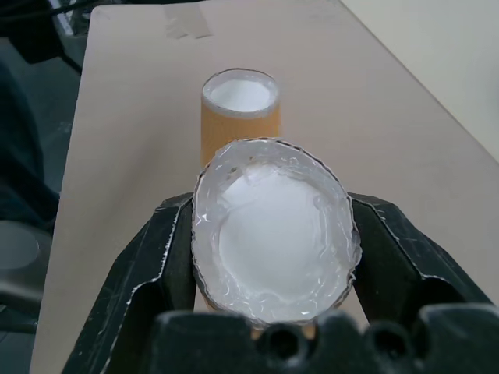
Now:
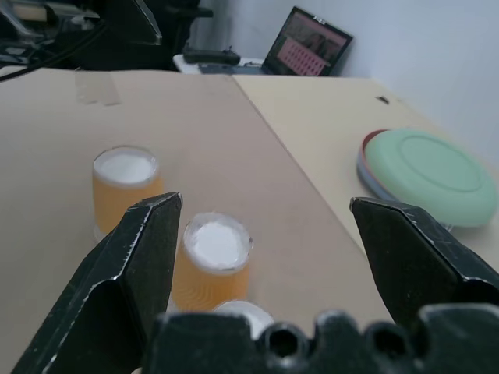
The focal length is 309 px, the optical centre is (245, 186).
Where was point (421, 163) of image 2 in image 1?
out of view
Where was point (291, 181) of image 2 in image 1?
[426, 117]
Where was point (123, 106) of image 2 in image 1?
[215, 37]
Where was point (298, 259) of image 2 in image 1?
[450, 214]
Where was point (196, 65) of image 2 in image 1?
out of view
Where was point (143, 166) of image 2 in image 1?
[260, 92]
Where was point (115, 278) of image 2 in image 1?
on the gripper
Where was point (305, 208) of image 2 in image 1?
[450, 150]
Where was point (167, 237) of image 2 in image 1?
on the gripper
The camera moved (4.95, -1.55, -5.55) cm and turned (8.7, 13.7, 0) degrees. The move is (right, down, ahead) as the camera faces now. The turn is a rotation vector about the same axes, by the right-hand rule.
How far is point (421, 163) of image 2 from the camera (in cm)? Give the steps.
In image 1: out of view, so can't triangulate
Depth ≈ 44.1 cm
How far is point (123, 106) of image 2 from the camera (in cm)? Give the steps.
In image 1: (215, 37)
Lens distortion: small
Corrected for the turn = (215, 37) rotated by (-8.7, -13.7, 0) degrees = (141, 85)
Disparity in y = 85 − 106 = -21 px
Pixels from centre = 85 − 186 = -101 px
Depth = (focal length × move down − pixels from centre × move ahead) / disparity = (309 × (-1.55) − (-101) × (-5.55)) / (-21) = (-478.95 − 560.55) / (-21) = -1039.5 / (-21) = 49.5 cm
